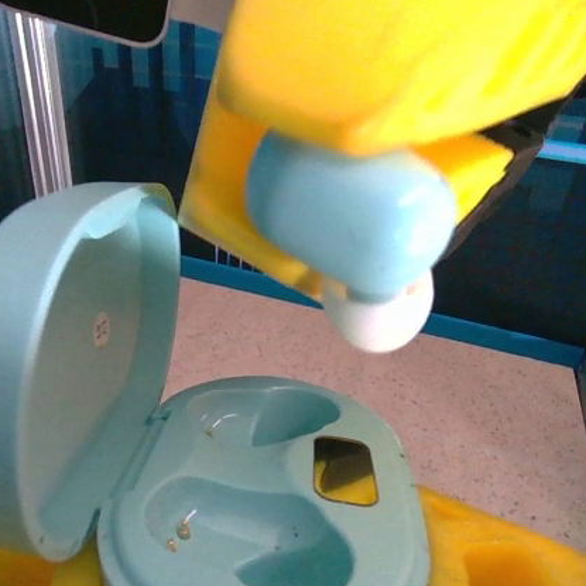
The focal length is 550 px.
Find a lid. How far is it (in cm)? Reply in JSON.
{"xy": [57, 353], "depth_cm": 6.6}
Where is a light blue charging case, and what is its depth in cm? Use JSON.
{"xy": [226, 557], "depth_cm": 6.4}
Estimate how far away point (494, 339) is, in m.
0.652
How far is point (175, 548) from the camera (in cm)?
6.4
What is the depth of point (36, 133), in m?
0.732
